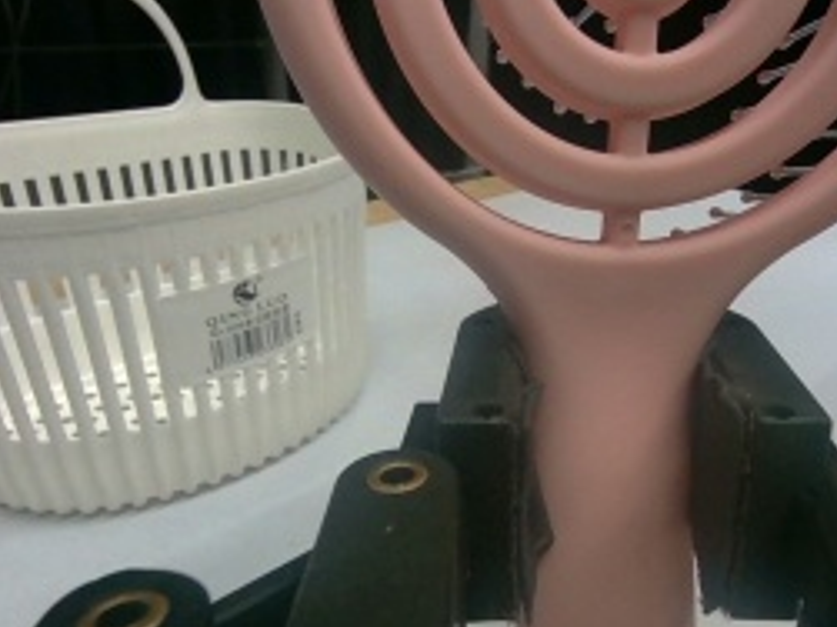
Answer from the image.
The pink hairbrush is the destination. Which way should the basket seen at (x=105, y=268) be pushed: left or right? Right.
Would carrying the barcode sticker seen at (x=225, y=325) to the pink hairbrush move it farther from the camera or closer to the camera? Closer.
Toward which side of the frame must the barcode sticker be moved to get to the pink hairbrush? Say left or right. Right.
Look at the basket seen at (x=105, y=268). Is the pink hairbrush closer to the camera than that, or farther? Closer.
